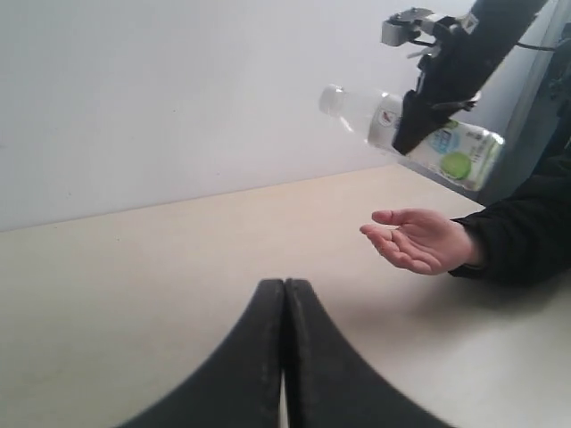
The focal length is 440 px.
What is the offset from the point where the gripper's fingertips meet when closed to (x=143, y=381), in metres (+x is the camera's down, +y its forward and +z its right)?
(0.152, 0.315, -0.139)

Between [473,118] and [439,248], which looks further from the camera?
[473,118]

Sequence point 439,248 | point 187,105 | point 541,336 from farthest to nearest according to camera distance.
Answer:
point 187,105, point 541,336, point 439,248

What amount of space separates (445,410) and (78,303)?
1.383ft

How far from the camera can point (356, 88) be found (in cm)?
88.6

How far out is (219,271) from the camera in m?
0.611

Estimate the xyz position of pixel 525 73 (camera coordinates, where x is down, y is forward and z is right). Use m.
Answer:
(-0.336, 1.233, 0.671)

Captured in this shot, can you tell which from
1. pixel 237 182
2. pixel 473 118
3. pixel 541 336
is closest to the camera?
pixel 541 336

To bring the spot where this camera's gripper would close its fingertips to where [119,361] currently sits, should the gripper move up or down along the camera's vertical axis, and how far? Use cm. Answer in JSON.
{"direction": "down", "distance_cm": 13.8}

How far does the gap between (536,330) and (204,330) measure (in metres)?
0.449

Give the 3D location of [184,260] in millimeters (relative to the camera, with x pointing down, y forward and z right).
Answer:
(94, 621, -140)

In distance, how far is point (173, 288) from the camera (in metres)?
0.564

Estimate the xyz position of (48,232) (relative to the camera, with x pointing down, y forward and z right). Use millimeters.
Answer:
(54, 629, -333)

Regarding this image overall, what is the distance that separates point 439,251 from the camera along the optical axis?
1.729ft

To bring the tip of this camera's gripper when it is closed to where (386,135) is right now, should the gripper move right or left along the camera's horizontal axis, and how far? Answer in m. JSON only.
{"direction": "right", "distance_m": 0.109}

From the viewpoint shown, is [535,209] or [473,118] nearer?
[535,209]

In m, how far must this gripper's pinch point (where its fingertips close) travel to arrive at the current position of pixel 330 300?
0.490

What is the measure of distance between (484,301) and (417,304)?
0.110 metres

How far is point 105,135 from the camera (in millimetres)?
636

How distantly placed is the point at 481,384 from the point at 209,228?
43.1cm

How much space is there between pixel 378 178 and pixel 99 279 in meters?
0.671

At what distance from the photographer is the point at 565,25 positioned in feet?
3.750

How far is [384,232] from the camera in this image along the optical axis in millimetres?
531

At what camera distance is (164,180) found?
735 millimetres

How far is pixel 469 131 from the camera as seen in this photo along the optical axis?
42.2 centimetres

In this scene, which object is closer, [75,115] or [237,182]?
[75,115]

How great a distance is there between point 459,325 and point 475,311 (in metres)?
0.049
